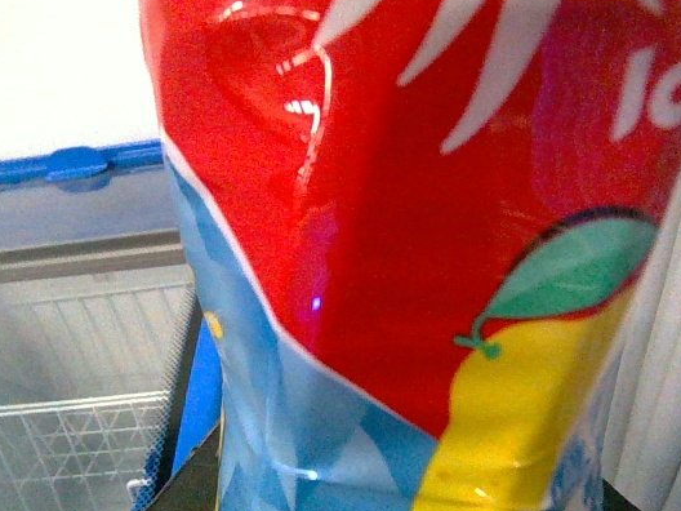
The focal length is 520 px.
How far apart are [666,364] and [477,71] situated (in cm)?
51.9

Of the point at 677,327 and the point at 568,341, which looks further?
the point at 677,327

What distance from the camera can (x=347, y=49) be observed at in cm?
5.3

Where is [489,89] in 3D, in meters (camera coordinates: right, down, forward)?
(0.015, -0.017, 0.054)

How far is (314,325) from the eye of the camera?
0.058 meters

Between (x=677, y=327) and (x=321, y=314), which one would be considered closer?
(x=321, y=314)

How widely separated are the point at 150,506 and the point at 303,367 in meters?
0.029

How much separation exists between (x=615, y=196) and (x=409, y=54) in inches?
1.10

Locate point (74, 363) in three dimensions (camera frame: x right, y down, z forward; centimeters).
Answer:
(-39.0, 15.8, 73.2)

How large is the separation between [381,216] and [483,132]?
0.014 metres

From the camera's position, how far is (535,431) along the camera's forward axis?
0.199ft

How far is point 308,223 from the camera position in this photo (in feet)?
0.185

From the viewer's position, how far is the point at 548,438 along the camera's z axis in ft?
0.201

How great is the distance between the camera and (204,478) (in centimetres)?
7.0

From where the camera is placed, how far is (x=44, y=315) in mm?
704

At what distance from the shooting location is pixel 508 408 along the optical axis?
60mm

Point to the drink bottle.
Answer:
(428,257)
